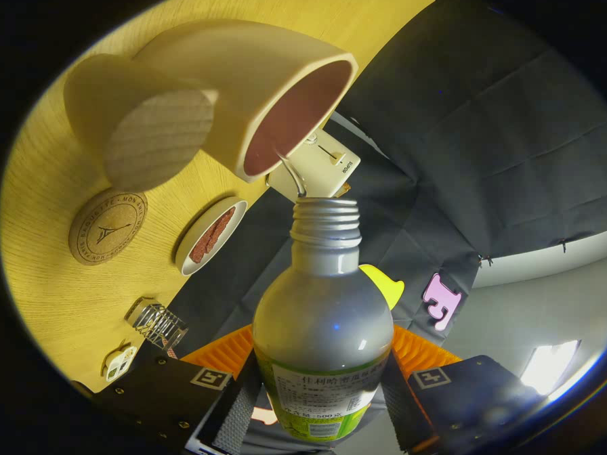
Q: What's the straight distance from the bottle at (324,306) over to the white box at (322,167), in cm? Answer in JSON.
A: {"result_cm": 39}
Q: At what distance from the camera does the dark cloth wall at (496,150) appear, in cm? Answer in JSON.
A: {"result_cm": 62}
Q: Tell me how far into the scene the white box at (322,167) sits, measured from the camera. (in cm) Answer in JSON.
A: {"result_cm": 43}
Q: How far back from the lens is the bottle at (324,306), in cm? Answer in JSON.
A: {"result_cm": 8}
